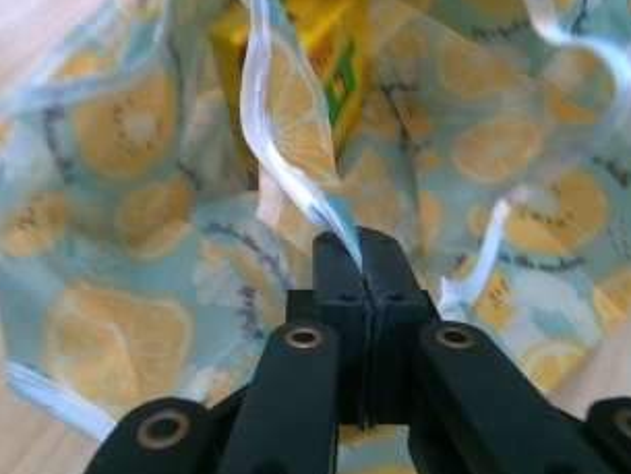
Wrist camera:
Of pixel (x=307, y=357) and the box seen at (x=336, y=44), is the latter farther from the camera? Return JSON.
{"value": true}
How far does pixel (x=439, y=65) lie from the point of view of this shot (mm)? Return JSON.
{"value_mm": 253}
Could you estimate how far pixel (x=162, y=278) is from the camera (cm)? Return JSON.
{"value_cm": 22.1}
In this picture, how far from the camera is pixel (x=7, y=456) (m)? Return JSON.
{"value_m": 0.201}
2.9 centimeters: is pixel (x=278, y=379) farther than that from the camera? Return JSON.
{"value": true}
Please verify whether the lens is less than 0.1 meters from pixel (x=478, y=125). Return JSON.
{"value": false}
